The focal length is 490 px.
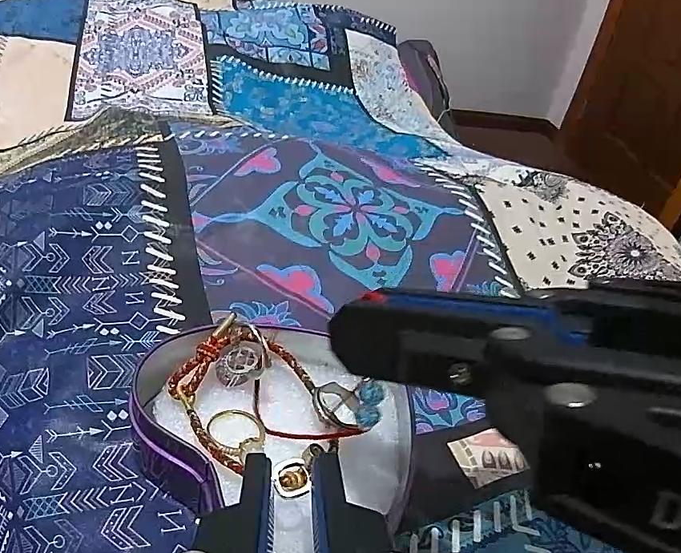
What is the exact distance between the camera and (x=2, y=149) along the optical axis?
386 millimetres

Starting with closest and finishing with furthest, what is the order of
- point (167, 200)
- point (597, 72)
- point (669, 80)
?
1. point (167, 200)
2. point (669, 80)
3. point (597, 72)

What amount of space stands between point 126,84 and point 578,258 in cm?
49.7

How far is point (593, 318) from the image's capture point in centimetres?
10.9

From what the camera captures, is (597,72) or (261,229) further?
(597,72)

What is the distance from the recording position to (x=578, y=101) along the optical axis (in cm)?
195.2

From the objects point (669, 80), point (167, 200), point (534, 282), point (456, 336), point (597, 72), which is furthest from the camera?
point (597, 72)

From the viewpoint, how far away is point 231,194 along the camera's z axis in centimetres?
26.7

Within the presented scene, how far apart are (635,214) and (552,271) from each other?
156 mm

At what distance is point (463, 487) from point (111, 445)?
14.1 cm

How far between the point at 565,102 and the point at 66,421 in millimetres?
2386

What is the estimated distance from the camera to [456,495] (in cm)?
18.2

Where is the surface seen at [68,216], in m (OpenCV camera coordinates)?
(-0.135, -0.034, 0.221)

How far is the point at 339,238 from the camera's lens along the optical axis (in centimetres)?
26.8

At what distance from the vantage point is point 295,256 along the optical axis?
0.256 metres

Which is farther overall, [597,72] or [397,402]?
[597,72]

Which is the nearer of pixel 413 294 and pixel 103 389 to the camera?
pixel 413 294

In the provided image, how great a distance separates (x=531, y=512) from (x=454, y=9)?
5.930 ft

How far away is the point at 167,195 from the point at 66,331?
0.097 metres

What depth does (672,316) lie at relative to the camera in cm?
9.6

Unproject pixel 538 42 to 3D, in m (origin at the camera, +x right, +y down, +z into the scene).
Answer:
(0.856, -1.024, 1.826)

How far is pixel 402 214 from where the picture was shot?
0.296 meters

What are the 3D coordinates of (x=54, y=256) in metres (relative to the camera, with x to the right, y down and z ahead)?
(-0.134, -0.013, 0.206)
